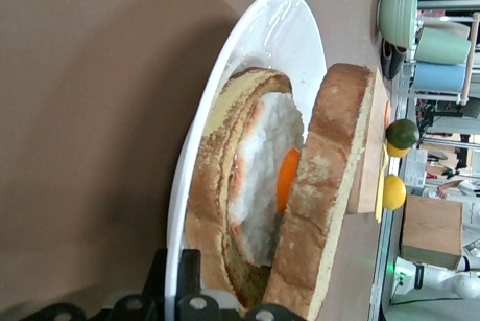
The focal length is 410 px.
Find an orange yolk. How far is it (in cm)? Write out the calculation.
Pixel: (287, 167)
Endpoints: (276, 208), (294, 149)
Size in the image = sqrt((294 - 276)^2 + (208 - 149)^2) = 62 px
Physical size: about 3.1 cm
Distance = focal length * physical size / size in the image = 410 * 3.1 / 62 = 20.5 cm
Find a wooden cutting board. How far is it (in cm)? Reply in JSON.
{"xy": [363, 190], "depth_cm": 65.7}
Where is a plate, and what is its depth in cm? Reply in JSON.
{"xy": [276, 36], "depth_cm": 21.6}
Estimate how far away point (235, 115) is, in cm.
17.9
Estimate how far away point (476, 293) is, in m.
2.086
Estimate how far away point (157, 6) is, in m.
0.165
